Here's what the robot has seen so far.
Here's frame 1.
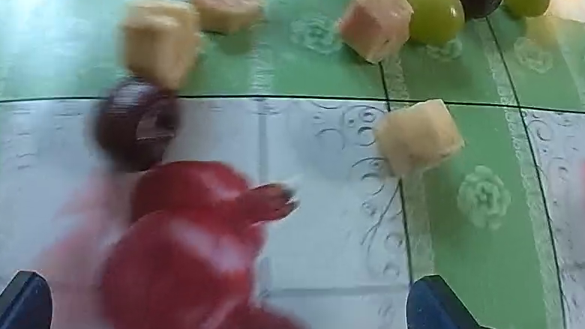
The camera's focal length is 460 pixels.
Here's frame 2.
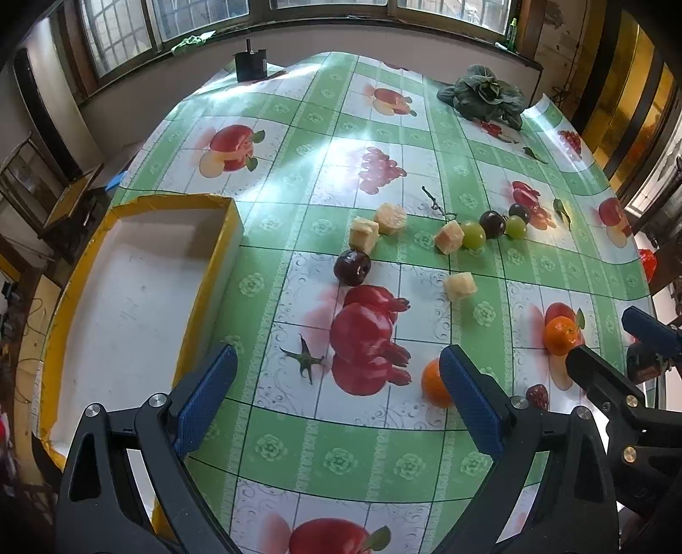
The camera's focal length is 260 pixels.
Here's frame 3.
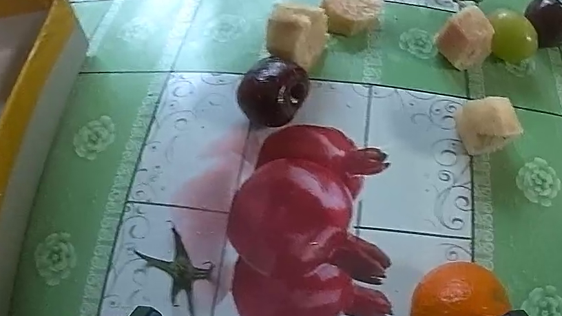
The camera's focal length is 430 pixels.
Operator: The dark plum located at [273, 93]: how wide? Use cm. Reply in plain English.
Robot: For the dark plum located at [273, 93], the width is 2.6 cm.
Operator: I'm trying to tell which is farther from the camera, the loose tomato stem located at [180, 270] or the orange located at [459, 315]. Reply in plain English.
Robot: Of the loose tomato stem located at [180, 270] and the orange located at [459, 315], the one farther from the camera is the loose tomato stem.
